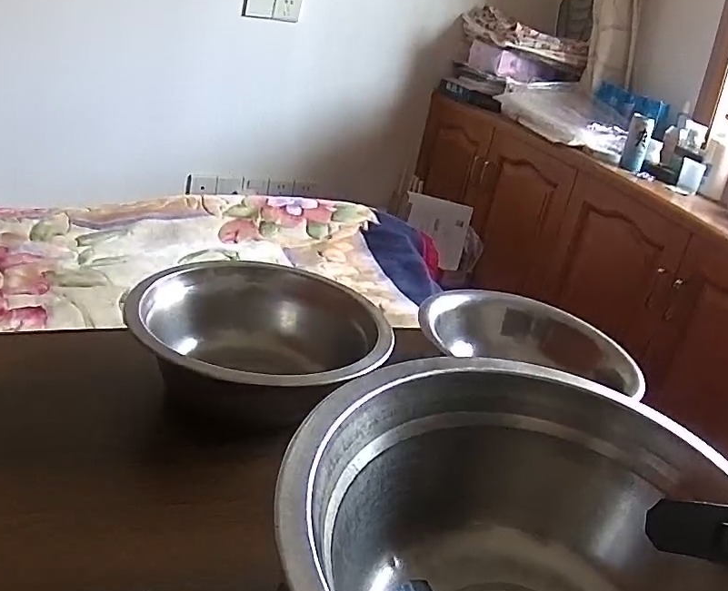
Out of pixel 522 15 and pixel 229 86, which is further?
pixel 522 15

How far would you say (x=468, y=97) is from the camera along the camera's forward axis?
2.040 m

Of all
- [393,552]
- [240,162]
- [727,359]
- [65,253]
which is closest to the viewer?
[393,552]

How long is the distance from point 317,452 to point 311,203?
1252mm

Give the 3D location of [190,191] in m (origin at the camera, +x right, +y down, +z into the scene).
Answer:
(-0.528, -0.336, 2.047)

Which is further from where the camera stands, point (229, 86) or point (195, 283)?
point (229, 86)

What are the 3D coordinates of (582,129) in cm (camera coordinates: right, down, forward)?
(54.0, -43.9, 163.2)

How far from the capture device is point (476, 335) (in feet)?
1.323

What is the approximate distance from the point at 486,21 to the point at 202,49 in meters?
0.864

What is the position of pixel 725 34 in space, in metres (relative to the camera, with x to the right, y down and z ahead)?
(0.961, -0.767, 1.578)

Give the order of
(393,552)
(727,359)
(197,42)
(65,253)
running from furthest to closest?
1. (197,42)
2. (727,359)
3. (65,253)
4. (393,552)

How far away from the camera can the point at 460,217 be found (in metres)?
2.007

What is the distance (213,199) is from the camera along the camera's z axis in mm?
1324

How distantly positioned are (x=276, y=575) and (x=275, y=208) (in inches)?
45.72

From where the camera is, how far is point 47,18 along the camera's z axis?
1.651 metres

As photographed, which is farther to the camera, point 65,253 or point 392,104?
point 392,104

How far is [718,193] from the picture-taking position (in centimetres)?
154.4

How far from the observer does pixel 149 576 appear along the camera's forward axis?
0.217 m

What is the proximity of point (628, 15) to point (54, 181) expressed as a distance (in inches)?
68.88

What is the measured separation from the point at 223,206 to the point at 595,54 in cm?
125.5

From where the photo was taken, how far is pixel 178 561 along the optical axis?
22.8cm

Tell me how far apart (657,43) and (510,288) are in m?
0.895

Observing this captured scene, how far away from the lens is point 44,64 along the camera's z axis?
170.2cm
